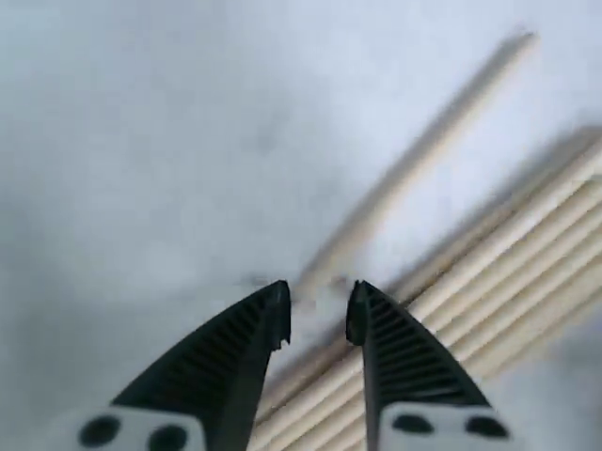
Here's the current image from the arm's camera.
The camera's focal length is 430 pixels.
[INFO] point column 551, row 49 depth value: 12 cm
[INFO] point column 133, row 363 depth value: 15 cm
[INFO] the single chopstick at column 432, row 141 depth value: 13 cm
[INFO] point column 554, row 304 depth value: 14 cm
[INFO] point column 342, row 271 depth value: 14 cm
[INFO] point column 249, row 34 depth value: 13 cm
